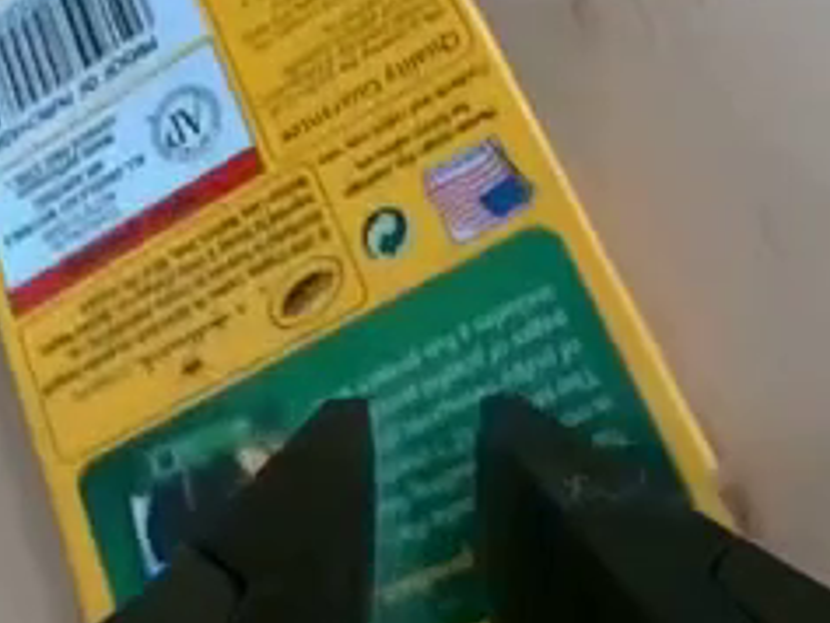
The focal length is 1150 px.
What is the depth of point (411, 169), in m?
0.125
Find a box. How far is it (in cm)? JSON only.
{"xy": [281, 236], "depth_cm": 13.0}
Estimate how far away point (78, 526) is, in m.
0.133
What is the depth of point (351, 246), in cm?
12.6
